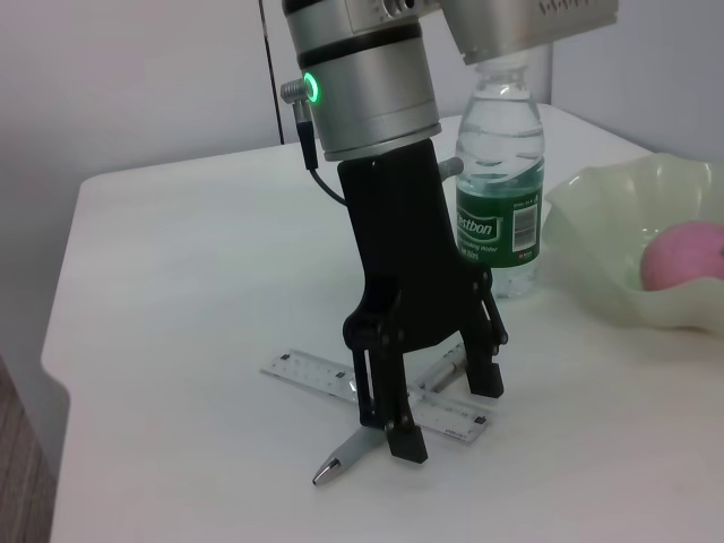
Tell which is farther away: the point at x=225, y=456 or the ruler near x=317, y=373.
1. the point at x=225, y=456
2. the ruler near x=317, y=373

2

